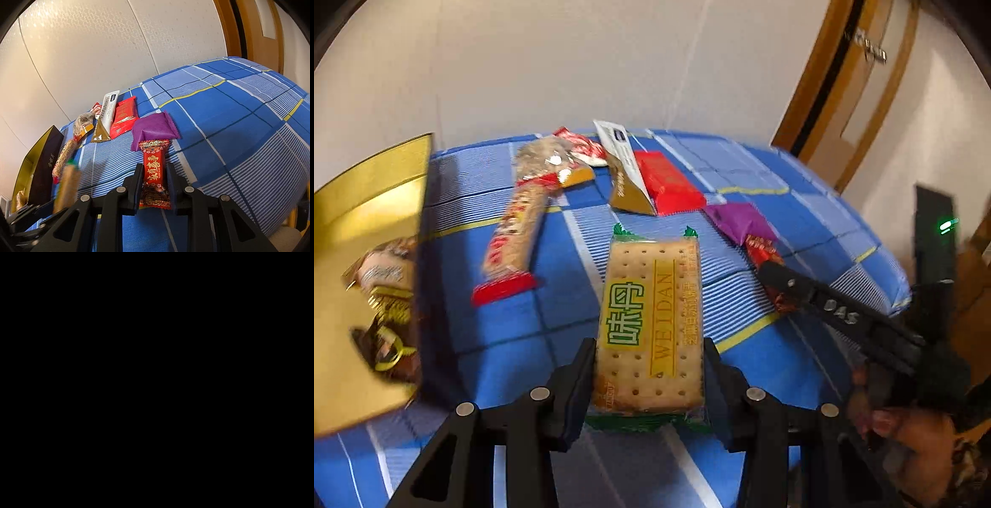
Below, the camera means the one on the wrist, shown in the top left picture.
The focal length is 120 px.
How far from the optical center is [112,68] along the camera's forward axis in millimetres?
332

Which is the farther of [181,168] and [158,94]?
[158,94]

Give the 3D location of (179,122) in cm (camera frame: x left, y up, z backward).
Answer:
(-3.6, 1.8, -17.3)

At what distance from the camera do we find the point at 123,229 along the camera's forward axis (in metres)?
0.092

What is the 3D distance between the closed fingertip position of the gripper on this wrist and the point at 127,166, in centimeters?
4.2

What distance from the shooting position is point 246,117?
0.430 ft

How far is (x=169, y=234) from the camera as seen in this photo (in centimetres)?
7.9

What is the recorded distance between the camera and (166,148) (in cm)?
13.7

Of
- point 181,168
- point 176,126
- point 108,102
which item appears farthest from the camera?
point 108,102

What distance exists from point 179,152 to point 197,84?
17.9cm

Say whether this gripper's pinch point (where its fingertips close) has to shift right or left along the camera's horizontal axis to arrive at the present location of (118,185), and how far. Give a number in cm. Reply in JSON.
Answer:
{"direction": "left", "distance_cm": 4.5}

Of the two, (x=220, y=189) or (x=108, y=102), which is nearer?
(x=220, y=189)

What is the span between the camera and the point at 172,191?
0.078 metres

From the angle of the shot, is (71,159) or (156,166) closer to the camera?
(156,166)

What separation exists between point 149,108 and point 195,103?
0.291 ft

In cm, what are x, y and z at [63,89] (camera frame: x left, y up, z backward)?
(32.5, 16.1, -31.3)

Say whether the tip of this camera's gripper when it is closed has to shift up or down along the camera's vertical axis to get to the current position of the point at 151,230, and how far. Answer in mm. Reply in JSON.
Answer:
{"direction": "down", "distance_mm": 54}

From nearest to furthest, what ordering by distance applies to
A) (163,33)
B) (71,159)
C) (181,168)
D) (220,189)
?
1. (220,189)
2. (181,168)
3. (71,159)
4. (163,33)

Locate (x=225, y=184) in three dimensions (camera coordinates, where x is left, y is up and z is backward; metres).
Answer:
(-0.069, -0.048, -0.093)

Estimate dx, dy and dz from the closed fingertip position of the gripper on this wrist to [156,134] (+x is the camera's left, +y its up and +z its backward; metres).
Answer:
(-0.002, 0.037, -0.014)

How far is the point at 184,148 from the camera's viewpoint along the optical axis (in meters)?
0.139

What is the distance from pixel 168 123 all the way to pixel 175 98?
8.9 centimetres

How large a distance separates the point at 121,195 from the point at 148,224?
0.052m

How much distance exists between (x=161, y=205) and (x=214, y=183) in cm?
5.6

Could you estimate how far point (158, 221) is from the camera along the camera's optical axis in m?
0.091

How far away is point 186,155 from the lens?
13.1 centimetres

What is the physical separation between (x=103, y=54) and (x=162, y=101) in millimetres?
270
